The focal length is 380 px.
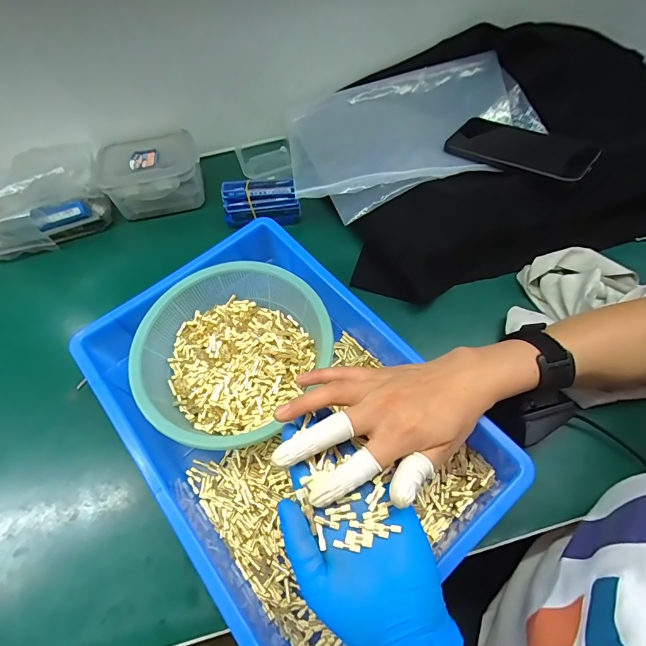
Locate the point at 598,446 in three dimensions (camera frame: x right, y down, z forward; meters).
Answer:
(0.262, 0.117, 0.365)

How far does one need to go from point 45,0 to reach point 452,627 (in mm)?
904

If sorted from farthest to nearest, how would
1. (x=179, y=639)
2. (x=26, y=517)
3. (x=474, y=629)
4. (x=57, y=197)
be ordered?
(x=57, y=197) > (x=474, y=629) > (x=26, y=517) > (x=179, y=639)

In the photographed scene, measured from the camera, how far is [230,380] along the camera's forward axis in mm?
356

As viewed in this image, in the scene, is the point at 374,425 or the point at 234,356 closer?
the point at 374,425

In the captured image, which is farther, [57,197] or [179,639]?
[57,197]

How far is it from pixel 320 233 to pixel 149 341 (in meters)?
0.260

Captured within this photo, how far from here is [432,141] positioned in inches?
19.45

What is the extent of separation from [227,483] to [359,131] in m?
0.445

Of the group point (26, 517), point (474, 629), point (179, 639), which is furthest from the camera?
point (474, 629)

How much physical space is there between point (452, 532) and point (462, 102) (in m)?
0.517

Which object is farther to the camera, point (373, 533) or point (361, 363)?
point (361, 363)

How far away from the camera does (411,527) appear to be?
257mm

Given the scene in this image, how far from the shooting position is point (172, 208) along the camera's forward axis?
1.733 ft

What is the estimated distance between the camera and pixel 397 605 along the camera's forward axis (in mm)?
230

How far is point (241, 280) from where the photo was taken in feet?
1.376

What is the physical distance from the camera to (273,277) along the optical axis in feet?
1.333

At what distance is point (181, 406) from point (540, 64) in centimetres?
73.0

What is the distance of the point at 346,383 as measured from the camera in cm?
28.4

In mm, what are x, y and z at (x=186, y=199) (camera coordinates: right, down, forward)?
(-186, -168, 522)

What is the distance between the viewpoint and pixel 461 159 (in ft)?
1.523

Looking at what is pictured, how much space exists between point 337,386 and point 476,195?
0.320 meters

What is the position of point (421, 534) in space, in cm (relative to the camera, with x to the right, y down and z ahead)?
(6.6, 14.3, 25.9)
